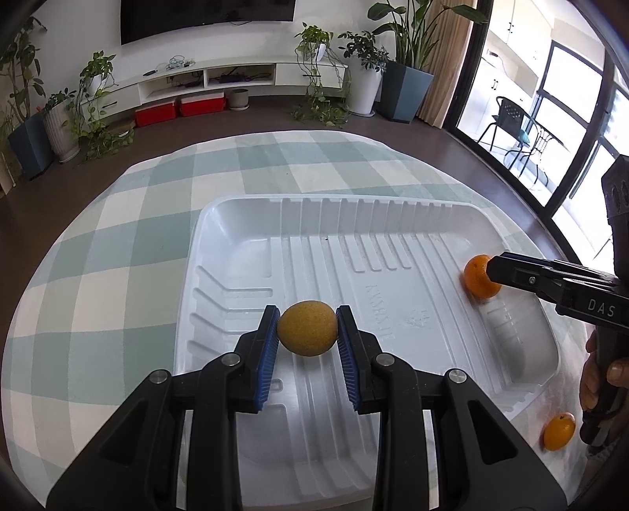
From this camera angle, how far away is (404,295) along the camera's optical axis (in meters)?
0.180

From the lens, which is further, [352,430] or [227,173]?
[227,173]

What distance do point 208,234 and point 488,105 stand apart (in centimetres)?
317.3

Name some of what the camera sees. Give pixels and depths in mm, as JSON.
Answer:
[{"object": "white tray", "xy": [251, 220], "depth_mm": 195}, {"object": "small brownish-yellow fruit", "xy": [308, 333], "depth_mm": 108}]

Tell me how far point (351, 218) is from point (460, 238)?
13.8 cm

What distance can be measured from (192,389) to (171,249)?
0.493ft

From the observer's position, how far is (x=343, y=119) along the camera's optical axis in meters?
1.601

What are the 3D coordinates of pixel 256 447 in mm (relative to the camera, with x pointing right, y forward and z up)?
(-29, 103, -112)

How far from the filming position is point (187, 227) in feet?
0.662

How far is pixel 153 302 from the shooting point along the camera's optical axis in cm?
15.1

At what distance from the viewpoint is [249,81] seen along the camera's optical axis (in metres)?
1.505

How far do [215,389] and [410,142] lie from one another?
6.676 feet

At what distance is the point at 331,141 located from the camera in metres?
0.342

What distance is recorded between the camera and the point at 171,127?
1451mm

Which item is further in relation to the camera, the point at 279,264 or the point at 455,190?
the point at 455,190

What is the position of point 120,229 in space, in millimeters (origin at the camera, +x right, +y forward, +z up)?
(-185, 189, 22)

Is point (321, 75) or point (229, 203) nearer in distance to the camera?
point (229, 203)

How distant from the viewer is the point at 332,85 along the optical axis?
1.613 meters
